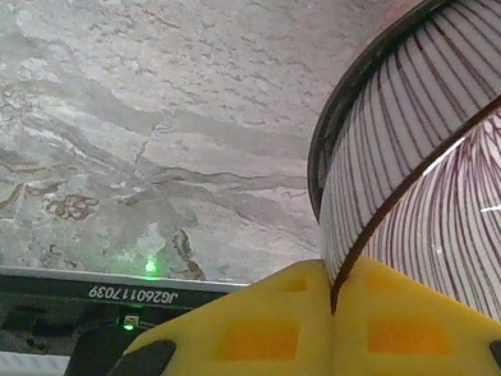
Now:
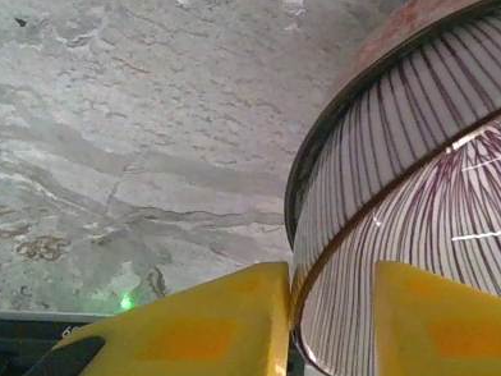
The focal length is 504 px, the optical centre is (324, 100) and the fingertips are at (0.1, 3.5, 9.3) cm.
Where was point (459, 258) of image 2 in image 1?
[490, 230]
